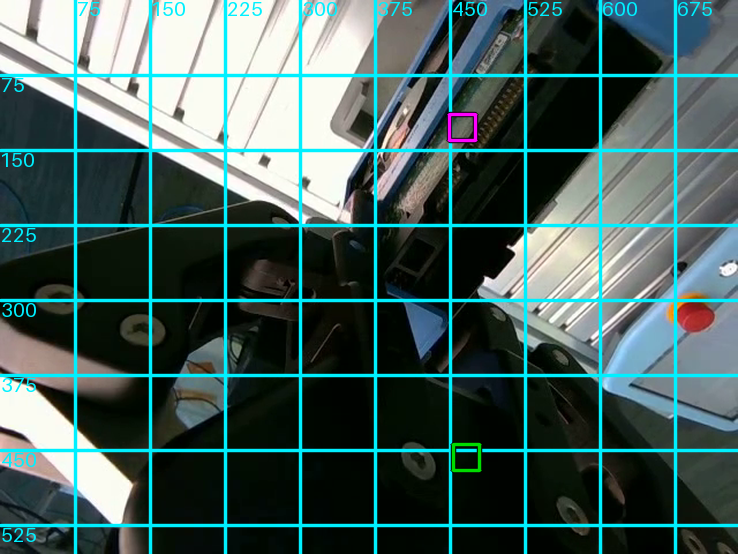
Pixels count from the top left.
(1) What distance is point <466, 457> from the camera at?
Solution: Approx. 3.1 in.
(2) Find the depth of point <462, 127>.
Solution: Approx. 4.7 in.
